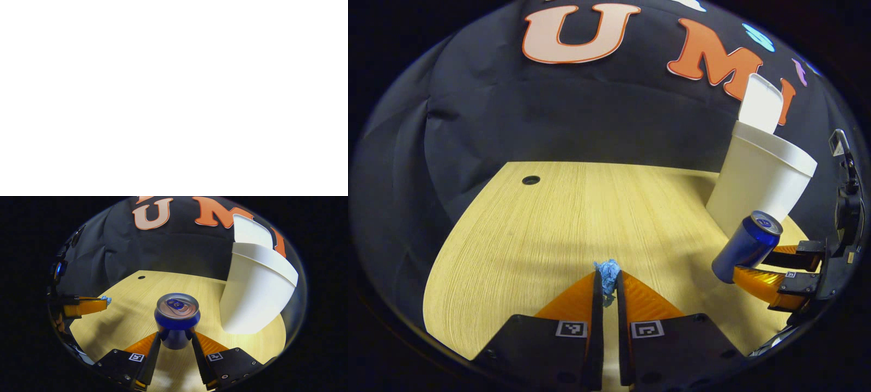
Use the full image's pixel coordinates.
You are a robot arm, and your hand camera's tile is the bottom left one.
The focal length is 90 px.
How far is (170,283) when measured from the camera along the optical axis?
15.48 inches

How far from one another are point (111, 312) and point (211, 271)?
579 millimetres

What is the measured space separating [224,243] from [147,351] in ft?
1.819

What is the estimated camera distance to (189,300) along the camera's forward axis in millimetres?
104

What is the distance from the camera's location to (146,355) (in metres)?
0.072

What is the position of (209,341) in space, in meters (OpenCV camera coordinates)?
(0.047, 0.069, 0.097)

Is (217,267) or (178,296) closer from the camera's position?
(178,296)

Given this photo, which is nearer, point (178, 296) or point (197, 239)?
point (178, 296)

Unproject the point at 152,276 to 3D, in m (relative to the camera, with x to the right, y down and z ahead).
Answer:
(-0.126, -0.123, 0.461)

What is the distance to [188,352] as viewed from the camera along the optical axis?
14.6 cm

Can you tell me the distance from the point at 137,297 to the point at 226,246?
523 millimetres

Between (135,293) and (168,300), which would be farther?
(135,293)

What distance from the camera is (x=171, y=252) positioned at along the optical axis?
0.483m

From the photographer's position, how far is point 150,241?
447 millimetres

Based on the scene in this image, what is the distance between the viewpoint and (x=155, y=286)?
0.369 m

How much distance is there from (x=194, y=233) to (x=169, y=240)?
15.5 cm

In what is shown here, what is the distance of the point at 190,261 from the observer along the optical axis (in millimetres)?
487
